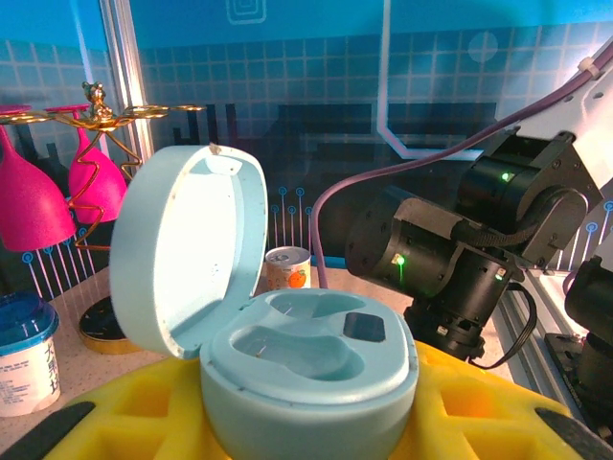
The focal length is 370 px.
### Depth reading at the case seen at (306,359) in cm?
6.6 cm

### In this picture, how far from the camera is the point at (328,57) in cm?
64.7 cm

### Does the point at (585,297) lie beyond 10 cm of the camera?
Yep

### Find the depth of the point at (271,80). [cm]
68.5 cm

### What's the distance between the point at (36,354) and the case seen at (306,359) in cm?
43.0 cm

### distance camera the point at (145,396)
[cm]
6.8 cm

